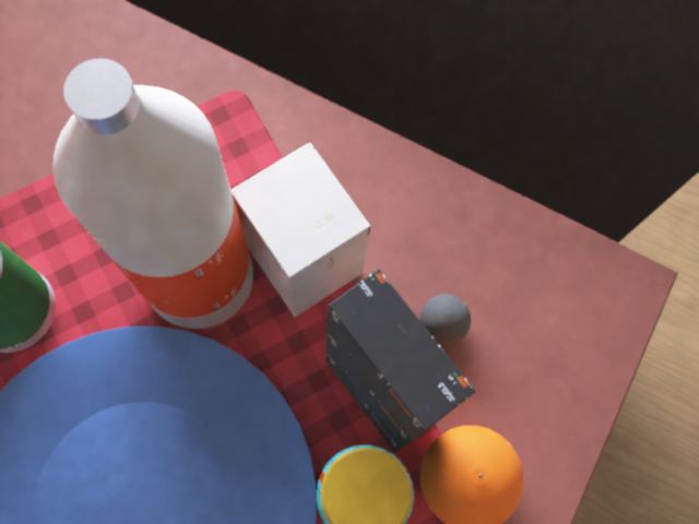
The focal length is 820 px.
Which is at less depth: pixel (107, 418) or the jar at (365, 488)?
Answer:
The jar at (365, 488).
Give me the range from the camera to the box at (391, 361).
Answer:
45.5 cm.
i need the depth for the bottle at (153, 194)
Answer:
41.2 cm.
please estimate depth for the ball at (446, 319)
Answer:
62.0 cm.
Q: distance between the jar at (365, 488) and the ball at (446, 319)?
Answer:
16.6 cm.
